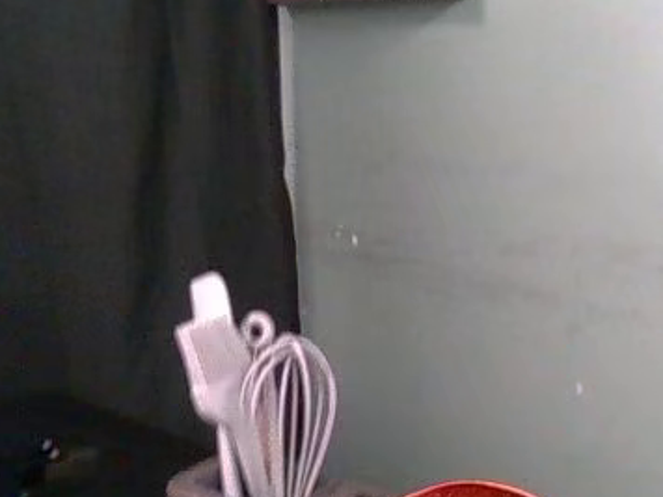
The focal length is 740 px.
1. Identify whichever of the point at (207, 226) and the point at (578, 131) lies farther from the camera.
the point at (207, 226)
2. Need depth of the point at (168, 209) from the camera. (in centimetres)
around 96.6 cm
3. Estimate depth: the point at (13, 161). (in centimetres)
around 85.5 cm
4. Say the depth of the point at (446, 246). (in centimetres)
around 90.4 cm
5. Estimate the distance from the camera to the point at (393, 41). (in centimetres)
around 90.3 cm
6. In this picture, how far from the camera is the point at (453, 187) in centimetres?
around 88.5 cm
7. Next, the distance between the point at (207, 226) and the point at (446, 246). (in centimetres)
around 31.4 cm
